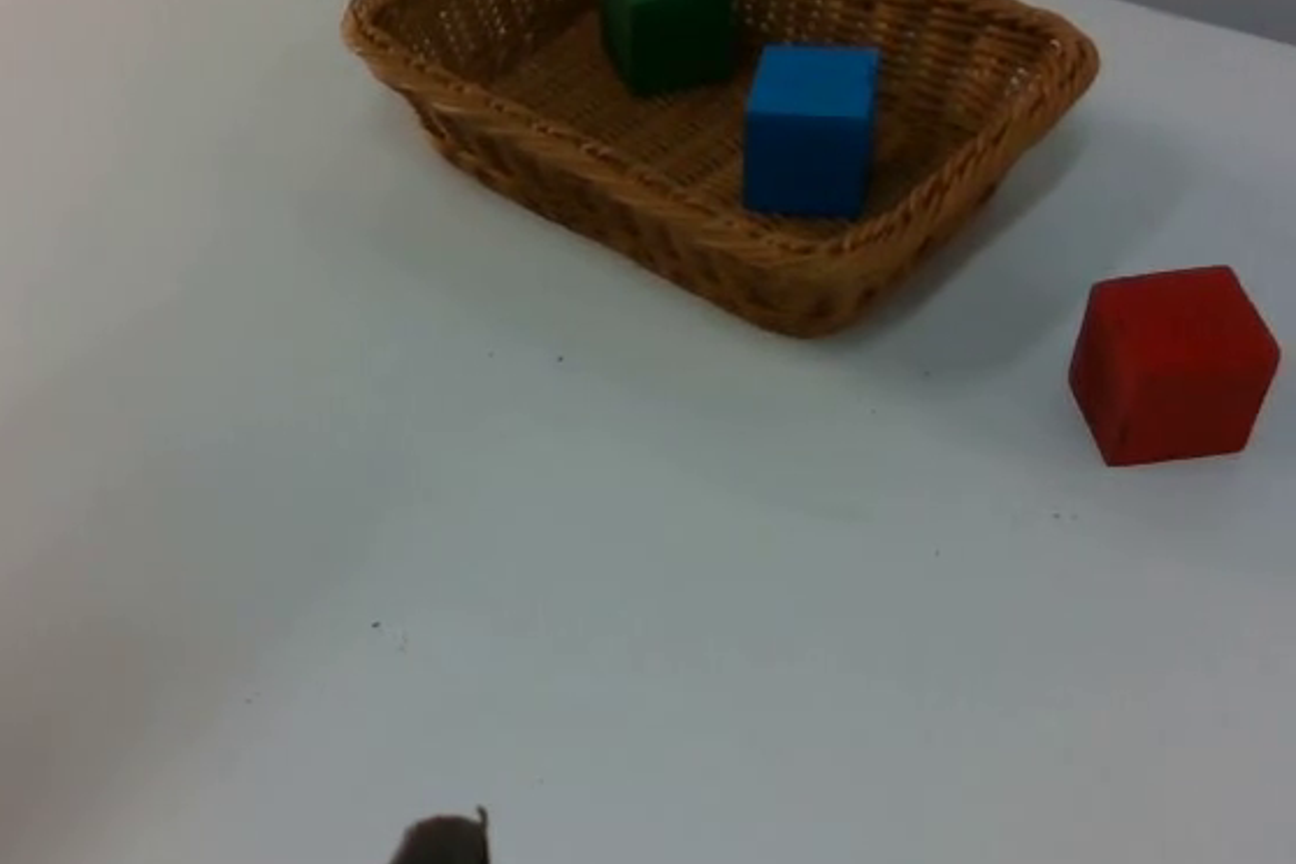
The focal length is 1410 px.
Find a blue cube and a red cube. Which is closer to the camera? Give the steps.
Blue cube: pixel (814, 98), depth ≈ 57.7 cm
Red cube: pixel (1174, 354), depth ≈ 48.3 cm
Comparison: 48.3 < 57.7
Closer to the camera: red cube
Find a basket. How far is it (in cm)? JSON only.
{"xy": [484, 33], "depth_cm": 69.2}
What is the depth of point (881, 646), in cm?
47.3
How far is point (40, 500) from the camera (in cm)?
55.1
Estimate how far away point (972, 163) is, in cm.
53.8
